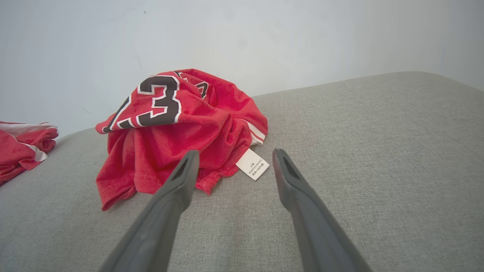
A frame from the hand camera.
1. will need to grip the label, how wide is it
The width of the label is 3.3 centimeters.
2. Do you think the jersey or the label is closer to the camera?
Out of the jersey and the label, closest to the camera is the jersey.
